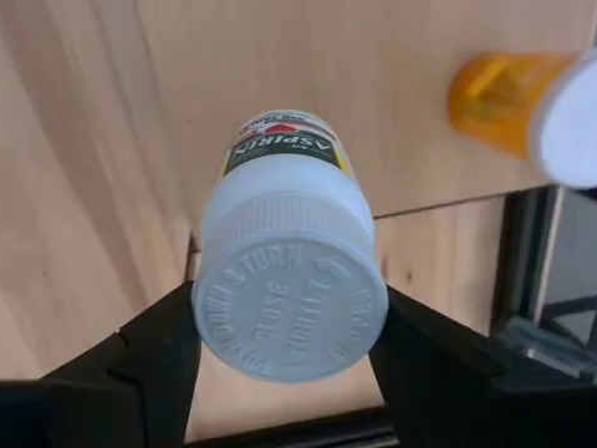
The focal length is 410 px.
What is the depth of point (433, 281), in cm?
29.2
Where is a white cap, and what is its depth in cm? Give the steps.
Location: (590, 126)
Edge pixels: (589, 52), (589, 187)
Size in the image = 187 - 52 = 135 px
Physical size ~ 4.6 cm
Distance = focal length * physical size / size in the image = 410 * 4.6 / 135 = 14.0 cm
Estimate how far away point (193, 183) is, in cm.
19.9
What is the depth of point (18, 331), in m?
0.28
